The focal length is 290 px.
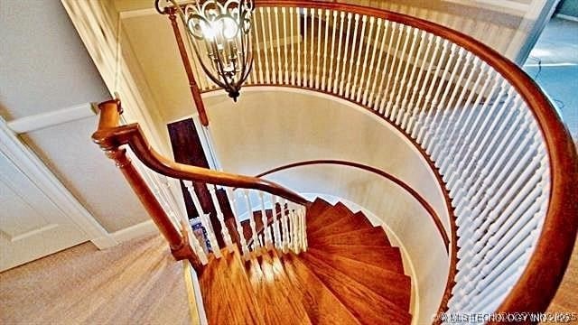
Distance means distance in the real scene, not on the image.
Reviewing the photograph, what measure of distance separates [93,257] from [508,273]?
7.71 ft

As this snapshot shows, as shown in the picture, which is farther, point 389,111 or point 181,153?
point 181,153

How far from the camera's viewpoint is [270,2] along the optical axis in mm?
2992

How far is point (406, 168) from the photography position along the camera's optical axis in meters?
3.07

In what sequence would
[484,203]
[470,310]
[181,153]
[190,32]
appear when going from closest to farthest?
1. [470,310]
2. [190,32]
3. [484,203]
4. [181,153]

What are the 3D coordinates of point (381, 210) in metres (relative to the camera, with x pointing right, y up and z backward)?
(1.25, -0.65, -3.92)

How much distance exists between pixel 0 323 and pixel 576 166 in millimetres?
2819

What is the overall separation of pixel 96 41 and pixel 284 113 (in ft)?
8.29

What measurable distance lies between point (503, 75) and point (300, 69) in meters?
2.39

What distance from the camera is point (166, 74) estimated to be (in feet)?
10.7

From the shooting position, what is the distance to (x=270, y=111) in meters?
3.94

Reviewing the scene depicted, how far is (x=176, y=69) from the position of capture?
3.29 meters

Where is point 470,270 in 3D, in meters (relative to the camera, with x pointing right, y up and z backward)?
(0.94, -0.56, -1.50)

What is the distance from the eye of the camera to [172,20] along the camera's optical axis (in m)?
2.45

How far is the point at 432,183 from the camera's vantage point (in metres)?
2.66

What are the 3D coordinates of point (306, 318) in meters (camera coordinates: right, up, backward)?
(0.10, -0.90, -1.69)

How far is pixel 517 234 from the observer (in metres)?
1.25

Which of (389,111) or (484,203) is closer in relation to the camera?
(484,203)

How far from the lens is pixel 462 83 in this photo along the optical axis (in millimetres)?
3039

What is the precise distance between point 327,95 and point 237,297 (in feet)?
8.57

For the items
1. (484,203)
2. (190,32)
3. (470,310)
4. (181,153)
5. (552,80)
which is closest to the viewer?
(470,310)

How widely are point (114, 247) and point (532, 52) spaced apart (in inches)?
193

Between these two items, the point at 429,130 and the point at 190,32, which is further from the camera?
the point at 429,130
